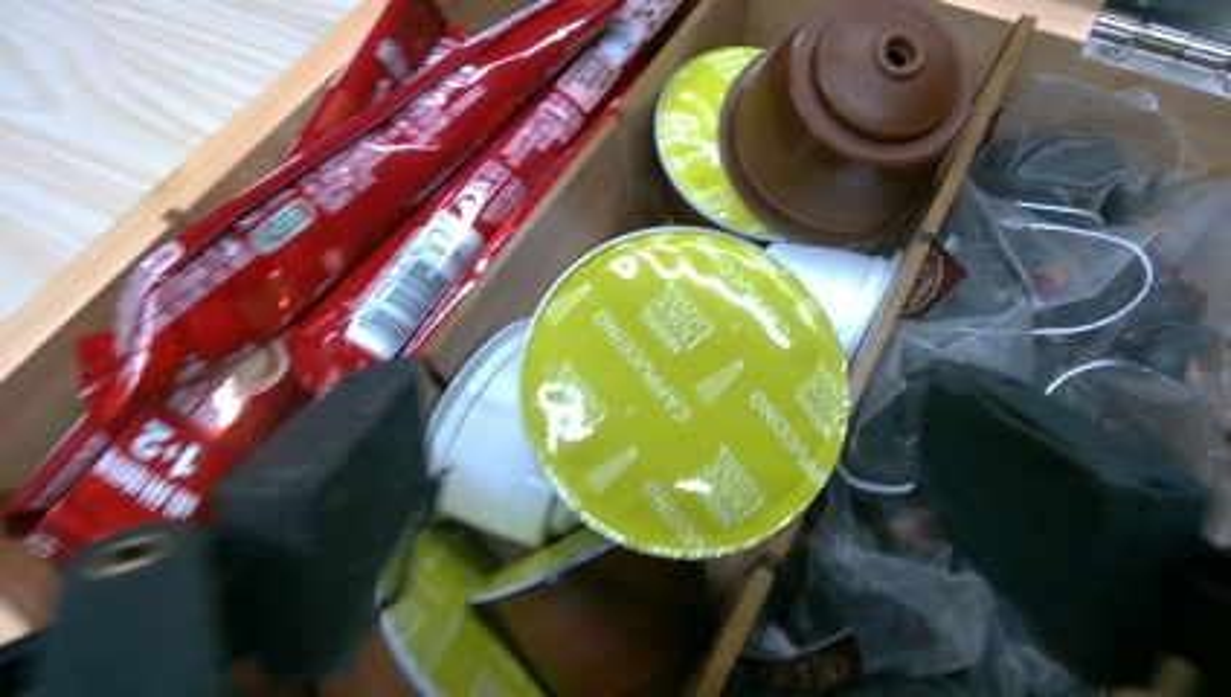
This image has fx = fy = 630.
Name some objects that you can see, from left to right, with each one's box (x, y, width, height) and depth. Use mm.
- wooden box: [0, 0, 1231, 694], 152 mm
- red coffee stick packet: [23, 340, 285, 223], 127 mm
- red coffee stick packet: [78, 0, 540, 418], 121 mm
- red coffee stick packet: [287, 0, 392, 395], 126 mm
- red coffee stick packet: [290, 0, 157, 154], 150 mm
- red coffee stick packet: [401, 0, 278, 363], 127 mm
- brown coffee capsule: [470, 543, 244, 154], 115 mm
- brown coffee capsule: [720, 0, 253, 250], 120 mm

